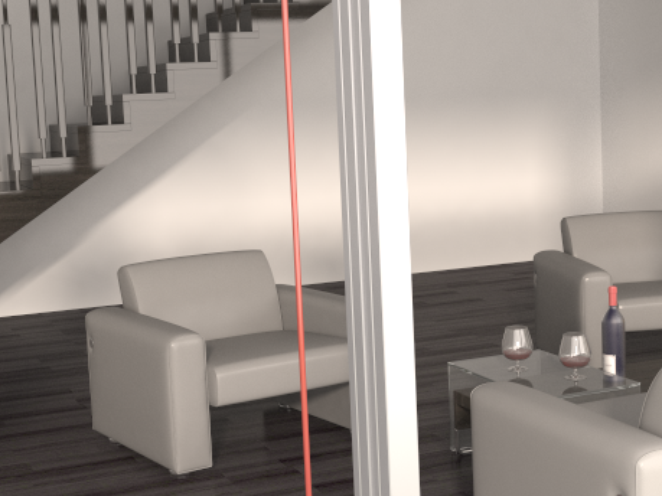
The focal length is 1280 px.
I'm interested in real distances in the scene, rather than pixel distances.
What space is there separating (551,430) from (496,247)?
666 cm

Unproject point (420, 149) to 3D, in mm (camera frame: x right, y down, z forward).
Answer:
(669, -738, 9510)

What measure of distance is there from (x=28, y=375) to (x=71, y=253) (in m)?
2.10

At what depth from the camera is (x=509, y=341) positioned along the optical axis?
15.0 ft

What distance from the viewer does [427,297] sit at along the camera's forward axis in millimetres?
8446

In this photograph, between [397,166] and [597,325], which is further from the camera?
[597,325]

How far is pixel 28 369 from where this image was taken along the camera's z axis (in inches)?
268

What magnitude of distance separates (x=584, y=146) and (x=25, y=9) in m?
4.38

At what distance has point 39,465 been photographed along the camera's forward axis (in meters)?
5.00

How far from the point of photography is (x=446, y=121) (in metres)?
9.57

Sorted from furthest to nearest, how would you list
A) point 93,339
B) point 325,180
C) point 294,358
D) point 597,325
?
point 325,180
point 597,325
point 93,339
point 294,358

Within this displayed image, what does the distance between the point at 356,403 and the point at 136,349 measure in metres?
2.73

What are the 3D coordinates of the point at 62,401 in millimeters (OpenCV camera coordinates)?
(-1241, 713, 6036)

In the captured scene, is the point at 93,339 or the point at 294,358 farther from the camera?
the point at 93,339

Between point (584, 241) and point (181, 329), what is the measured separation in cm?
242

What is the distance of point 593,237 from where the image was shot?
630cm

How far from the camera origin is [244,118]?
29.5 feet

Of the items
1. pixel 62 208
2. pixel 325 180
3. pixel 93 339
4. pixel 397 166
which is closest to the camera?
pixel 397 166

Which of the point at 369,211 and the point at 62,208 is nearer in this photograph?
the point at 369,211

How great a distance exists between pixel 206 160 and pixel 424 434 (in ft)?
13.8

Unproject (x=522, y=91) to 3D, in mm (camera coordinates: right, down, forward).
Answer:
(1482, -1209, 9784)

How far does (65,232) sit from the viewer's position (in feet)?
28.3

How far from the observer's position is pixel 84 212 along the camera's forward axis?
8.65m
